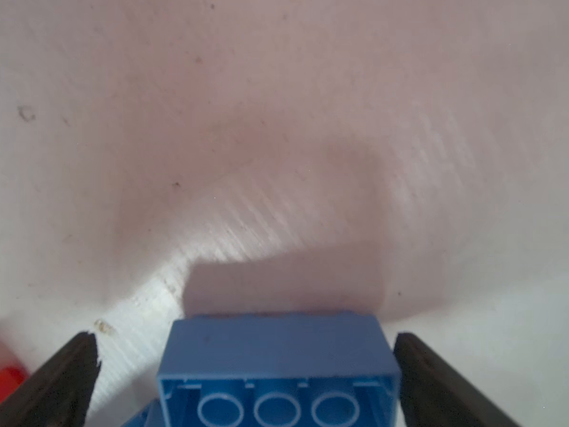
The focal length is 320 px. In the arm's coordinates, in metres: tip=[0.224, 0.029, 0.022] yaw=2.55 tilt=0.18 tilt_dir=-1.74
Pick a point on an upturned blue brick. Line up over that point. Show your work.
Upturned blue brick: pixel (277, 377)
Going straight down, the gripper lands at: (239, 349)
Gap right in the image ≈ 0.011 m
Gap up in the image ≈ 0.002 m
Image right, in the arm's axes = (cos(yaw), sin(yaw)) = (cos(2.55), sin(2.55)) = (-0.830, 0.558)
Image up, in the arm's axes = (-sin(yaw), cos(yaw)) = (-0.558, -0.830)
Move = gap right × image right + gap up × image up = 0.011 × (-0.830, 0.558) + 0.002 × (-0.558, -0.830) = (-0.010, 0.004) m
Target = tip + move = (0.224, 0.029) + (-0.010, 0.004) = (0.214, 0.033) m
Distance to move = √((-0.010)² + 0.004²) = 0.011 m
Already lined up (within 0.02 m)? 0.011 < 0.02, so yes
